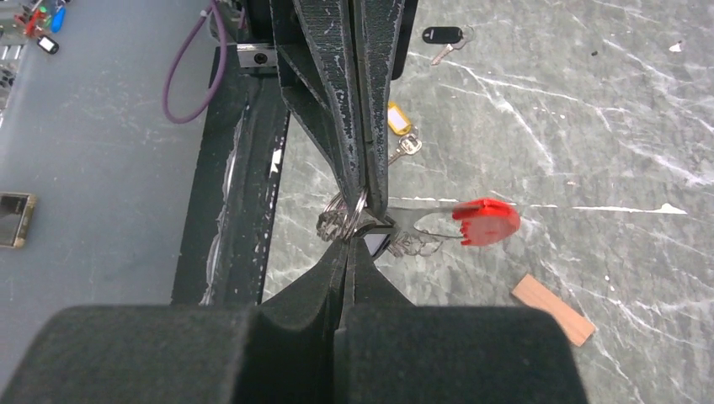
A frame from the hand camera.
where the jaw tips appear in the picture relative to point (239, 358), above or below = Above.
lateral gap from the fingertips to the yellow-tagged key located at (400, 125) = 1.9 inches to the right.
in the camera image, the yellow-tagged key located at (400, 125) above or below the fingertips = Above.
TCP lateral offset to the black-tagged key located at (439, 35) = 3.9 inches to the right.
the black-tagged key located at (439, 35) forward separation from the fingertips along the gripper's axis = 14.3 inches.
